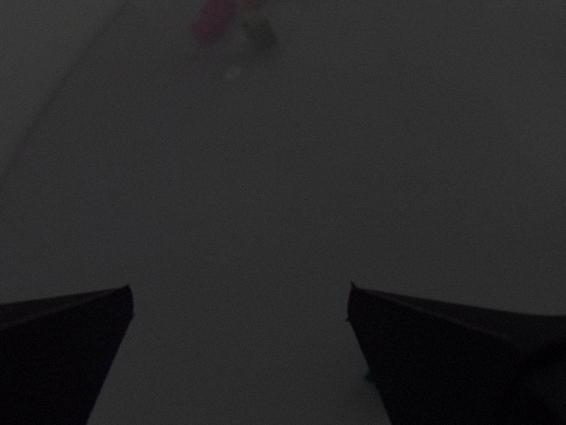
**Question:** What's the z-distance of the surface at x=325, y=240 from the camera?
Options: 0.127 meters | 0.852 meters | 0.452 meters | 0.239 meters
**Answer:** 0.239 meters

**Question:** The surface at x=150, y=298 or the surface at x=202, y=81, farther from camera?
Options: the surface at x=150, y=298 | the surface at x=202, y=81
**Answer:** the surface at x=202, y=81

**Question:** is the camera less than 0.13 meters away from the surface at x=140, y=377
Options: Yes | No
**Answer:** No

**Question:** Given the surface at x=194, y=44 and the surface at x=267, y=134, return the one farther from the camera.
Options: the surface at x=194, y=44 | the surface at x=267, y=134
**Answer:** the surface at x=194, y=44

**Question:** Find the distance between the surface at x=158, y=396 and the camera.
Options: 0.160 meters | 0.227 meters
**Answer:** 0.227 meters

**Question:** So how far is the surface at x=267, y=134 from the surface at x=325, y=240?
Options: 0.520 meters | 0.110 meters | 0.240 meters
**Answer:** 0.110 meters

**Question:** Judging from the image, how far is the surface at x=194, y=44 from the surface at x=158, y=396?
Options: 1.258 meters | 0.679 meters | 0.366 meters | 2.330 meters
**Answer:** 0.366 meters

